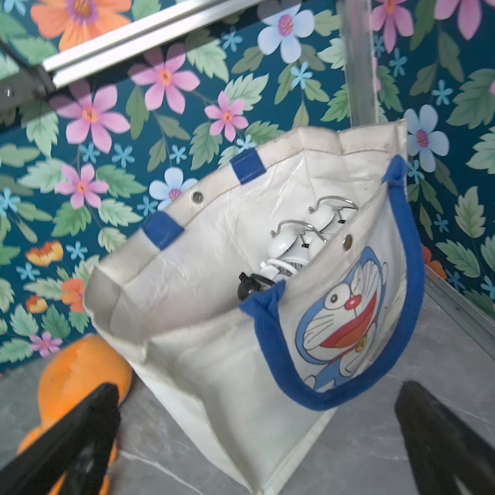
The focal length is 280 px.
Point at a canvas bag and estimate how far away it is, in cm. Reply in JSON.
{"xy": [225, 362], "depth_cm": 20.4}
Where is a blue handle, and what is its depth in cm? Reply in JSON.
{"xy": [258, 306], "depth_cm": 17.0}
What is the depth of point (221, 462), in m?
0.244
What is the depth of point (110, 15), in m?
0.355
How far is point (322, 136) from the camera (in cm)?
35.4
